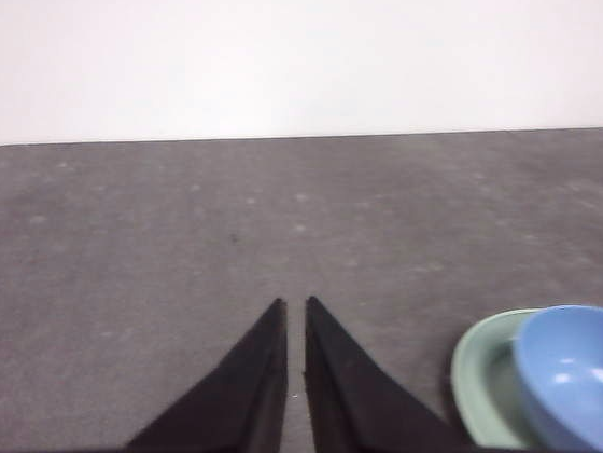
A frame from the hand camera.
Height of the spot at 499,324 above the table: 0.02 metres
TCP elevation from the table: 0.21 metres
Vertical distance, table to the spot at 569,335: 0.04 metres
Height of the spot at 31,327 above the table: 0.00 metres
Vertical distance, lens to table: 0.30 metres
